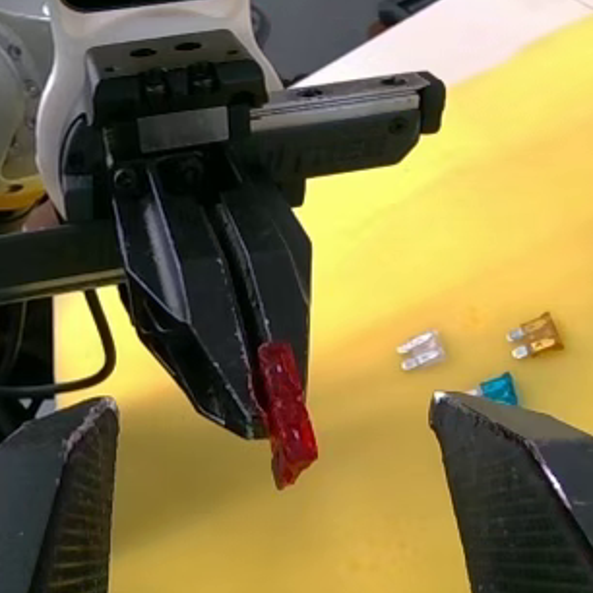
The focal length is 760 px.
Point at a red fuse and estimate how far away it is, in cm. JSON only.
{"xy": [281, 413], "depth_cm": 11.8}
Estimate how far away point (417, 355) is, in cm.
34.5
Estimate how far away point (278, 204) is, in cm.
15.7
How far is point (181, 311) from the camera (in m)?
0.13
